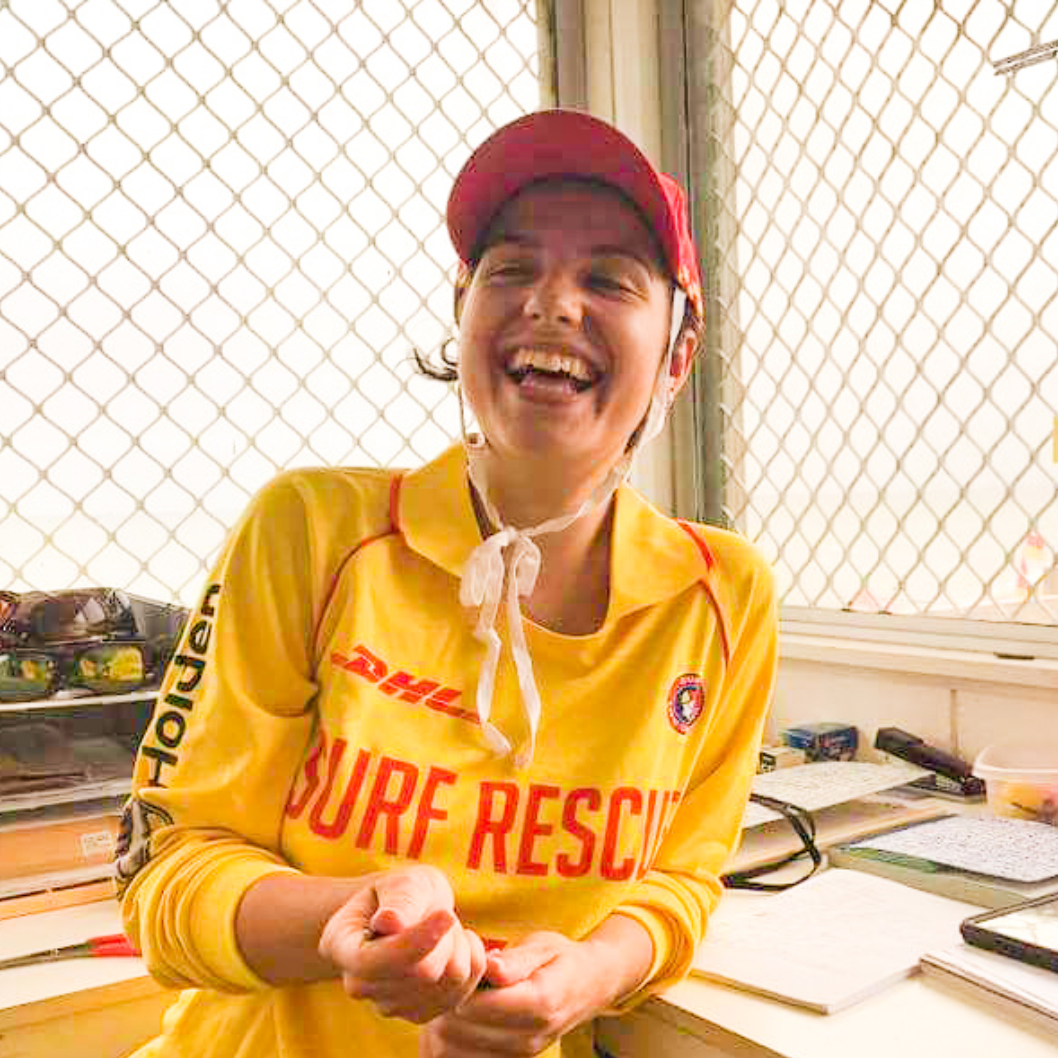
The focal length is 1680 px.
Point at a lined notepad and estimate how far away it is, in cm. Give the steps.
Pixel: (827, 940)
Opposite edges: (694, 958), (978, 908)
Size in the image = √((978 - 694)² + (958 - 908)²) = 288 px
Actual size ≈ 20.9 cm
Distance from the camera = focal length · actual size / size in the image = 1680 · 20.9 / 288 = 121.9 cm
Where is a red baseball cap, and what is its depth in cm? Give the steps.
Pixel: (572, 162)
Opposite edges: (469, 158), (688, 216)
Size in the image = √((688 - 469)² + (216 - 158)²) = 227 px
Actual size ≈ 15.4 cm
Distance from the camera = focal length · actual size / size in the image = 1680 · 15.4 / 227 = 114.0 cm
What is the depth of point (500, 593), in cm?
113.5
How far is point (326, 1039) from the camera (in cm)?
109.6
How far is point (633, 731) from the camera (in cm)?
114.9
